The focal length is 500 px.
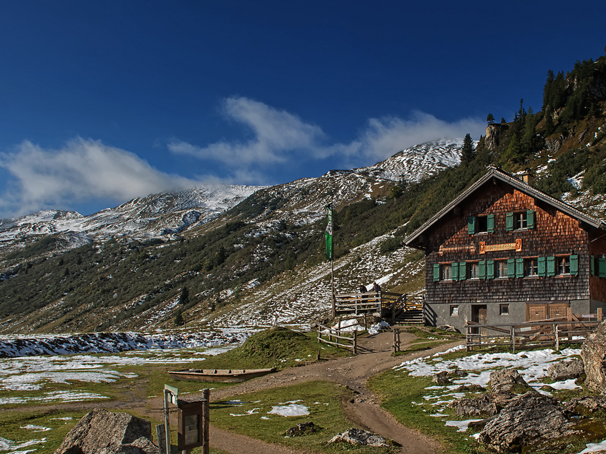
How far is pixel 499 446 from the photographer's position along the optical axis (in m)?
12.5

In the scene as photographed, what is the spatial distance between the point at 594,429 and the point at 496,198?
97.2 ft

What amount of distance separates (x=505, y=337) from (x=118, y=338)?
4125 centimetres

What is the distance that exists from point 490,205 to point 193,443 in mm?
33509

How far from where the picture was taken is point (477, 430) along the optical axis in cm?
1451

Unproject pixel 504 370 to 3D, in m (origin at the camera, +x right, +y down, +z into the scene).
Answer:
(8.36, 5.99, 19.89)

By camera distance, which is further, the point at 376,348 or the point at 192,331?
the point at 192,331

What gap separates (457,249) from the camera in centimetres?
4113

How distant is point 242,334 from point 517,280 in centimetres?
3473

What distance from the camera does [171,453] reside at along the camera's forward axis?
12.1 m

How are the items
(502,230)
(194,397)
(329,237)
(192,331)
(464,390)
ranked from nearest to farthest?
(464,390), (194,397), (502,230), (329,237), (192,331)

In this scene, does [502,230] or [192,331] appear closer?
[502,230]

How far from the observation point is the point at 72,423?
21.0 meters

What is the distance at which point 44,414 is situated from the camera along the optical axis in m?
23.0

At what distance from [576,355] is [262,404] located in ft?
46.8

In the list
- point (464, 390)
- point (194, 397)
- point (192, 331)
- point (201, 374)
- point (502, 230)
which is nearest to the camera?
point (464, 390)

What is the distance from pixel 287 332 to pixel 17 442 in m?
24.4

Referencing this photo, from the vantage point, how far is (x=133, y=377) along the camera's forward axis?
114ft

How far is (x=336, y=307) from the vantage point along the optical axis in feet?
168

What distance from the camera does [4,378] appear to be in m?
33.9

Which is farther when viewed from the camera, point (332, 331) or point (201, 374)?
point (332, 331)

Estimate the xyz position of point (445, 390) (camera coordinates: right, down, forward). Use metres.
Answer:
(5.79, 6.65, 19.70)

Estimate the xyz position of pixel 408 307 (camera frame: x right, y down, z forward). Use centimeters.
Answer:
(1041, 798, 4827)
